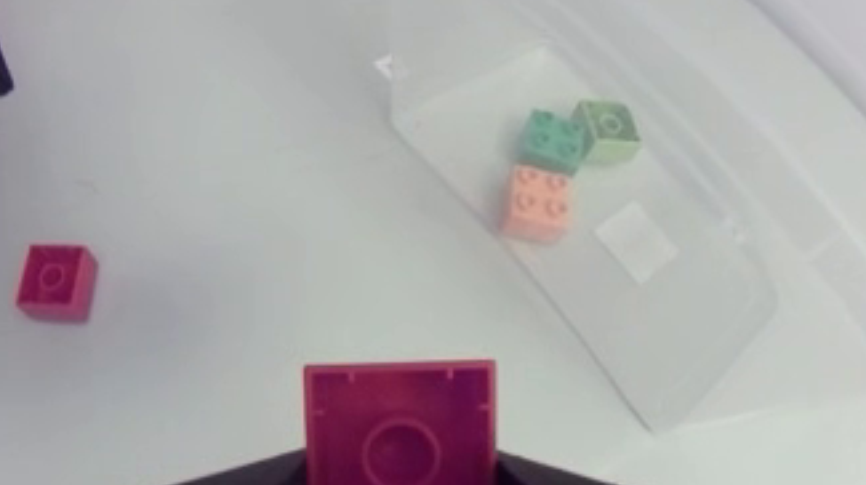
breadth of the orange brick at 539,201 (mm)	34
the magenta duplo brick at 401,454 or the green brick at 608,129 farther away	green brick
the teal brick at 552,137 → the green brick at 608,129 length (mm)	37
